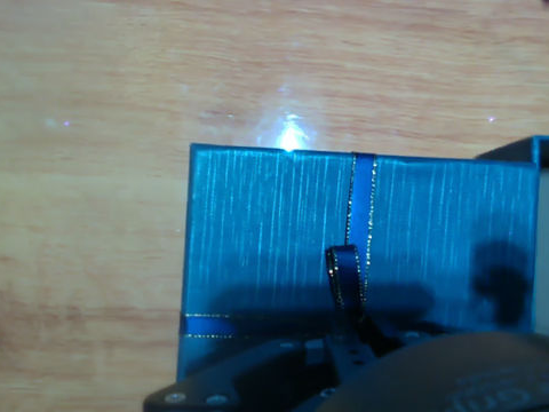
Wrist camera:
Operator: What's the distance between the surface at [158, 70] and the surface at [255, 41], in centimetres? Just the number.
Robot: 6.5
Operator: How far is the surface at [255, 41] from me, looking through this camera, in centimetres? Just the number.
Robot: 33.5
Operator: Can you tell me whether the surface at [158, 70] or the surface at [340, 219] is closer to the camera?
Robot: surface at [340, 219]
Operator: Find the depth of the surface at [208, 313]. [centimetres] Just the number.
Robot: 16.6
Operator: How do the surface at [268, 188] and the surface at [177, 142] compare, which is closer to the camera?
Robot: surface at [268, 188]
